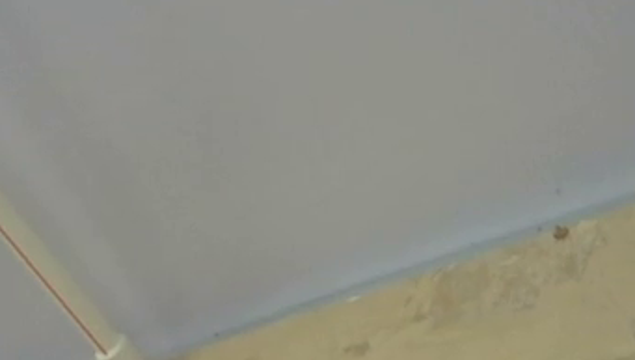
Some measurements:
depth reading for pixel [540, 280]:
622mm.
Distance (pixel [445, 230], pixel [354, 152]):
113mm.
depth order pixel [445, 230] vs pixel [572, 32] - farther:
Pixel [445, 230].
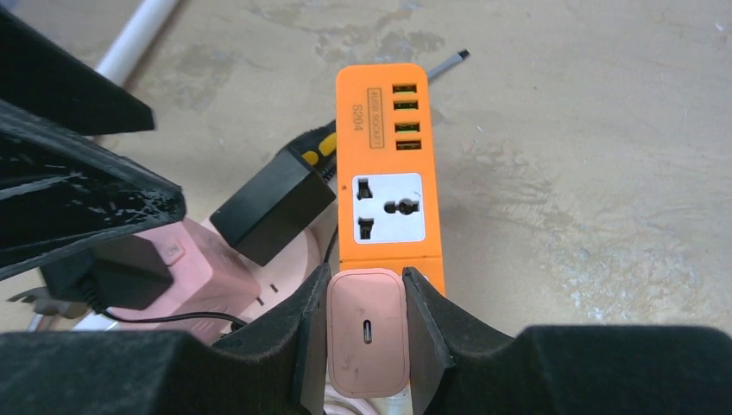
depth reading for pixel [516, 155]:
290mm.
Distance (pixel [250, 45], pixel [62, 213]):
333mm.
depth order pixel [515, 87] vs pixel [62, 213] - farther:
Pixel [515, 87].
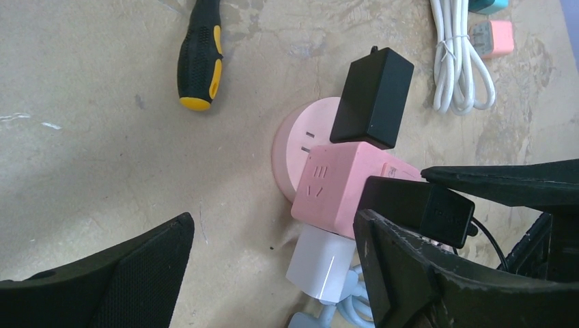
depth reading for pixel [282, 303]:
252mm.
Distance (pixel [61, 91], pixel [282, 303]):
225mm.
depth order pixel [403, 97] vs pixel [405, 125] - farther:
Pixel [405, 125].
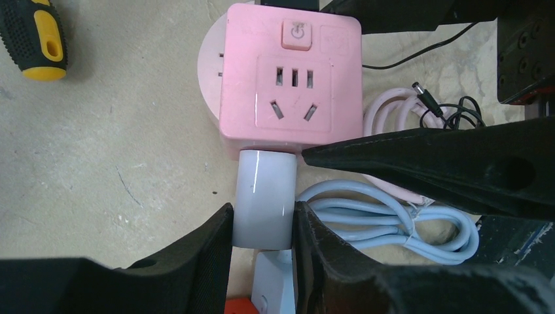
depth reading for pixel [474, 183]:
70mm.
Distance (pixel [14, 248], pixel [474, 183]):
272mm.
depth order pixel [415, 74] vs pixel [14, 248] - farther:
Pixel [415, 74].
